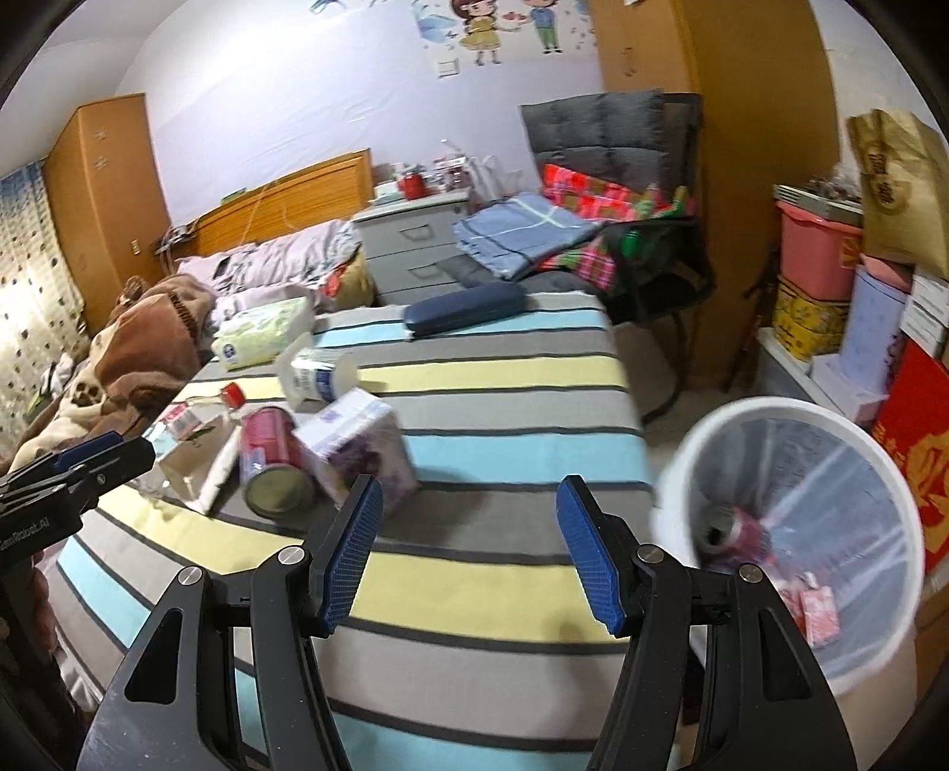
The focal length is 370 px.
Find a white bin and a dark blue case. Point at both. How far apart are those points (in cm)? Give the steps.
White bin: at (766, 467), depth ≈ 24.5 cm
Dark blue case: at (439, 314), depth ≈ 40.8 cm
Offset across the image ≈ 34.3 cm
Depth offset = 40.8 - 24.5 = 16.3 cm
Straight-line distance = √(offset across the image² + depth offset²) = √(34.3² + 16.3²) = 38.0 cm
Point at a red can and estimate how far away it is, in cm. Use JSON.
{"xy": [274, 477], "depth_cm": 21.3}
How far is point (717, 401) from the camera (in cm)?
91.6
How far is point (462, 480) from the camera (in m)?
0.238
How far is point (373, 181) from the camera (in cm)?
135.0
